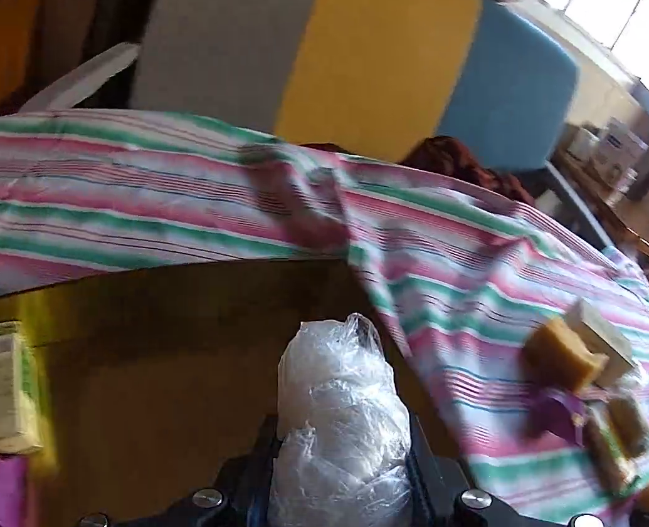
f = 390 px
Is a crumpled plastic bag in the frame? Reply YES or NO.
YES

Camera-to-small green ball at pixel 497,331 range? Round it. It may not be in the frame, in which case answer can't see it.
can't see it

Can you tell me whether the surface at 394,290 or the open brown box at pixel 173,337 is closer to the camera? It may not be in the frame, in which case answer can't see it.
the open brown box at pixel 173,337

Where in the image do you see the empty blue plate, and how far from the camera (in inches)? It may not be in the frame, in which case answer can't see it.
can't see it

